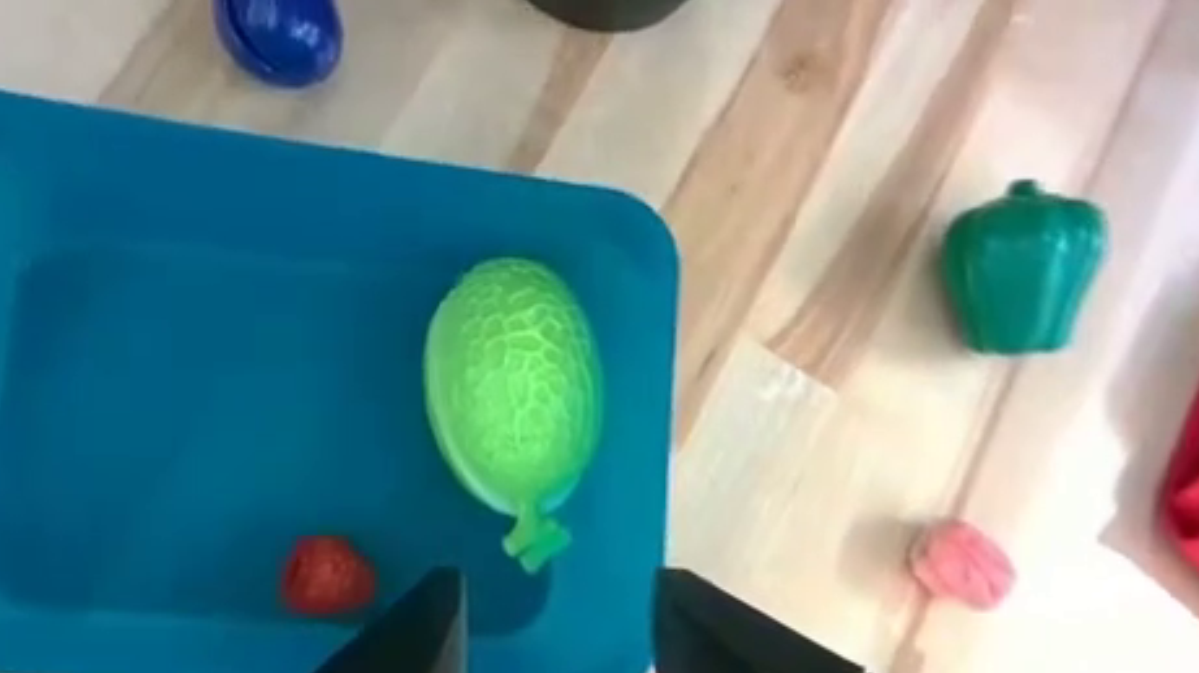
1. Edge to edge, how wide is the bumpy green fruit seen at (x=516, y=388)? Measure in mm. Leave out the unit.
46
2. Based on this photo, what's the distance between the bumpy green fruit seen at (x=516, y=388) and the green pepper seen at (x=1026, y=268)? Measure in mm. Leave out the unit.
176
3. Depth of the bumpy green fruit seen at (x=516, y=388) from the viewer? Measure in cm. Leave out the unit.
21.9
